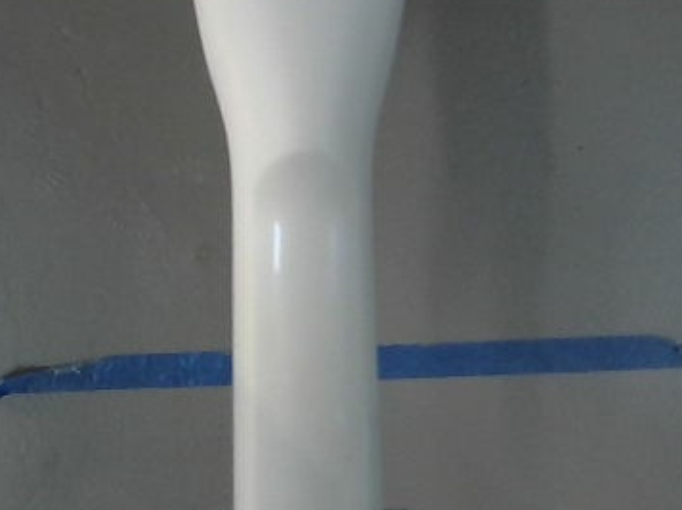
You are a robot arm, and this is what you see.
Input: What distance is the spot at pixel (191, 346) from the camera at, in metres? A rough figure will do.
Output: 0.23m
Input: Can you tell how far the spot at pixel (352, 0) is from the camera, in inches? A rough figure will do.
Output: 6in
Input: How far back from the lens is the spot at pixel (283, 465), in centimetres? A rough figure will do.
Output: 13cm
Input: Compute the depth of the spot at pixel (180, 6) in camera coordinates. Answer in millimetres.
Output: 211mm
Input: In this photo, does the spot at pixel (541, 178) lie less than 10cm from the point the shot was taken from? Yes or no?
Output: No
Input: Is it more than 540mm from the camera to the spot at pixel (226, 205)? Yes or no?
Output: No
